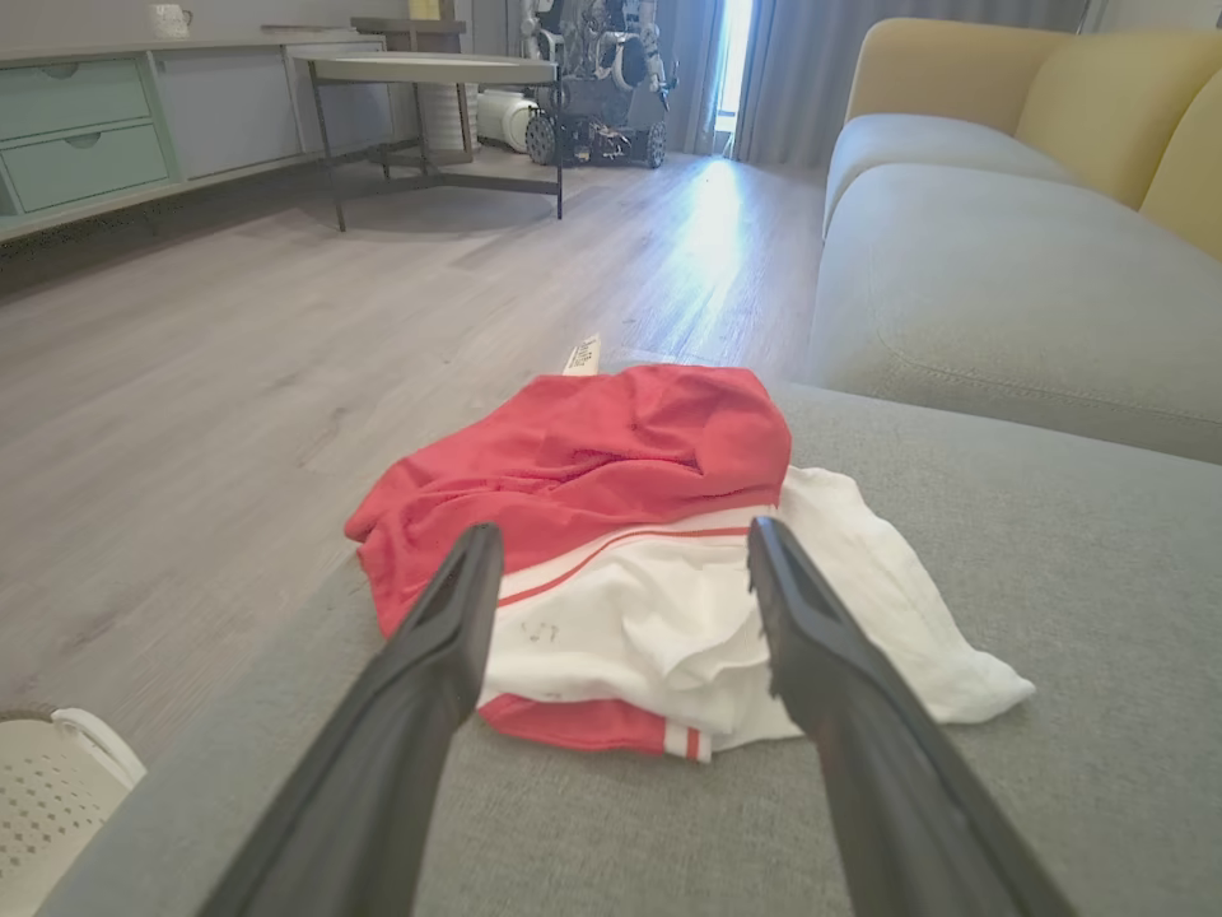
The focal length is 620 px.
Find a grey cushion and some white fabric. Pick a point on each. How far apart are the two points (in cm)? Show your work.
Grey cushion: pixel (1200, 594), depth ≈ 26.7 cm
White fabric: pixel (629, 625), depth ≈ 21.9 cm
Difference in the image plane ≈ 25.5 cm
Depth difference = 26.7 - 21.9 = 4.8 cm
Straight-line distance = √(difference in the image plane² + depth difference²) = √(25.5² + 4.8²) = 25.9 cm
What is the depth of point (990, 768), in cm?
20.2
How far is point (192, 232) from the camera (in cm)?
188.8
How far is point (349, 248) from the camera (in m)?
1.807
